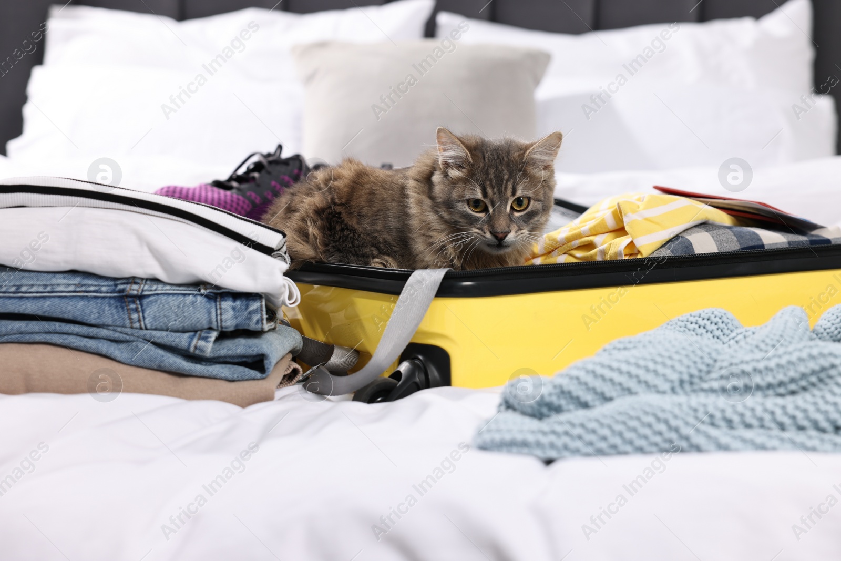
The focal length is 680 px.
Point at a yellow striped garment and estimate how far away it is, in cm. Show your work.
Position in the image: (625, 228)
Edge pixels: (525, 260), (732, 216)
Apparent size = √((732 − 525)² + (260 − 216)²) = 212 px
True size ≈ 18.1 cm
Depth = focal length × true size ÷ apparent size = 680 × 18.1 ÷ 212 = 58.1 cm
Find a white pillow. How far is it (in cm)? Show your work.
Position in the image: (688, 126)
Edge pixels: (539, 131), (834, 123)
Apparent size = √((834 − 539)² + (131 − 123)²) = 295 px
True size ≈ 47.2 cm
Depth = focal length × true size ÷ apparent size = 680 × 47.2 ÷ 295 = 108.8 cm
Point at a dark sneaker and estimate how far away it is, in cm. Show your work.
Position in the image: (263, 179)
Edge pixels: (232, 193), (304, 161)
Apparent size = √((304 − 232)² + (193 − 161)²) = 79 px
True size ≈ 8.8 cm
Depth = focal length × true size ÷ apparent size = 680 × 8.8 ÷ 79 = 75.7 cm
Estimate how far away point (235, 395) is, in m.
0.464
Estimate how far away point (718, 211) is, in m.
0.612
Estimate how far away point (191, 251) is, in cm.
45.8
